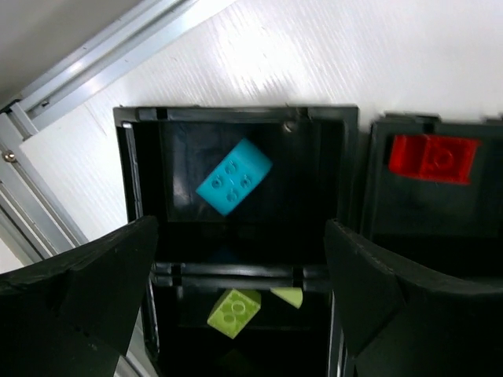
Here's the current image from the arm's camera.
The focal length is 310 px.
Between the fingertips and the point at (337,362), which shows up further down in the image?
The point at (337,362).
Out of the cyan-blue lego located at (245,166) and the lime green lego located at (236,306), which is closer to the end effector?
The cyan-blue lego.
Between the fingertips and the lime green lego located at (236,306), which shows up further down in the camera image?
The lime green lego located at (236,306).
